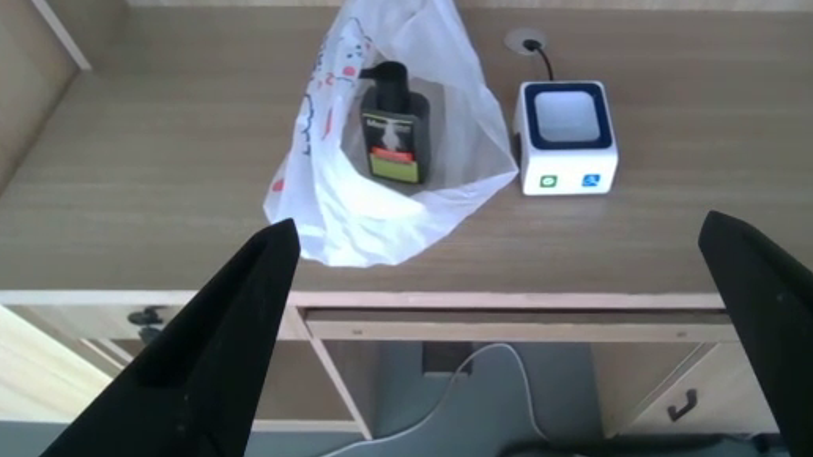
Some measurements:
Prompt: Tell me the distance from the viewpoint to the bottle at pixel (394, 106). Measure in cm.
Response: About 48.7 centimetres

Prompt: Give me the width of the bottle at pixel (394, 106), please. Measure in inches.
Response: About 2.5 inches

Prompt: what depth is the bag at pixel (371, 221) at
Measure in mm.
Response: About 444 millimetres

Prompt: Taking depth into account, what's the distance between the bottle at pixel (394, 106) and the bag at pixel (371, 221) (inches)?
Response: About 4.7 inches

